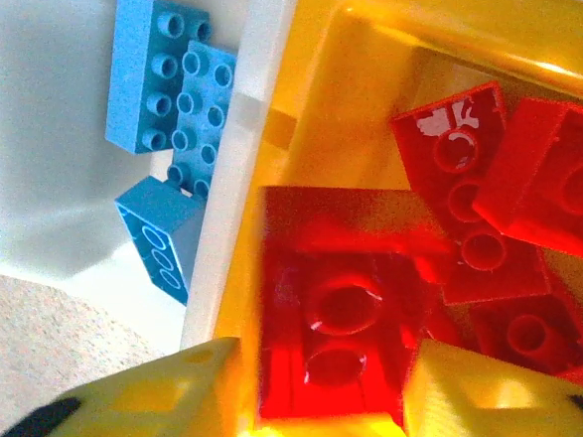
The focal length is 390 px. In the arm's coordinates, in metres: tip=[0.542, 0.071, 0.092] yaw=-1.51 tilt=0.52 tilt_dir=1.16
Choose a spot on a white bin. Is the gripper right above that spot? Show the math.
White bin: at (262, 79)
Spot straight below the gripper: (321, 355)
Offset right in the picture ≈ -0.010 m
Offset up in the picture ≈ 0.064 m
Picture right, in the arm's axes = (cos(yaw), sin(yaw)) = (cos(-1.51), sin(-1.51)) = (0.061, -0.998)
Picture up, in the arm's axes = (-sin(yaw), cos(yaw)) = (0.998, 0.061)
Move = offset right * picture right + offset up * picture up = -0.010 * (0.061, -0.998) + 0.064 * (0.998, 0.061) = (0.063, 0.014) m
Goal = tip + move = (0.542, 0.071) + (0.063, 0.014) = (0.605, 0.085) m
Distance to move = sqrt(0.063^2 + 0.014^2) = 0.065 m
Lined up (within 0.02 m)? 0.065 >= 0.02, so no
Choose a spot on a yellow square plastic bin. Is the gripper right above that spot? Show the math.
Yellow square plastic bin: at (324, 59)
Spot straight below the gripper: (321, 355)
Offset right in the picture ≈ 0.003 m
Offset up in the picture ≈ 0.067 m
Picture right, in the arm's axes = (cos(yaw), sin(yaw)) = (cos(-1.51), sin(-1.51)) = (0.061, -0.998)
Picture up, in the arm's axes = (-sin(yaw), cos(yaw)) = (0.998, 0.061)
Move = offset right * picture right + offset up * picture up = 0.003 * (0.061, -0.998) + 0.067 * (0.998, 0.061) = (0.067, 0.001) m
Goal = tip + move = (0.542, 0.071) + (0.067, 0.001) = (0.609, 0.072) m
Distance to move = sqrt(0.067^2 + 0.001^2) = 0.067 m
Lined up (within 0.02 m)? 0.067 >= 0.02, so no
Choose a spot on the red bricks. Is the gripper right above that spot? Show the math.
Red bricks: at (552, 189)
Spot straight below the gripper: (321, 355)
Offset right in the picture ≈ 0.045 m
Offset up in the picture ≈ 0.039 m
Picture right, in the arm's axes = (cos(yaw), sin(yaw)) = (cos(-1.51), sin(-1.51)) = (0.061, -0.998)
Picture up, in the arm's axes = (-sin(yaw), cos(yaw)) = (0.998, 0.061)
Move = offset right * picture right + offset up * picture up = 0.045 * (0.061, -0.998) + 0.039 * (0.998, 0.061) = (0.042, -0.043) m
Goal = tip + move = (0.542, 0.071) + (0.042, -0.043) = (0.584, 0.028) m
Distance to move = sqrt(0.042^2 + (-0.043)^2) = 0.060 m
Lined up (within 0.02 m)? 0.060 >= 0.02, so no
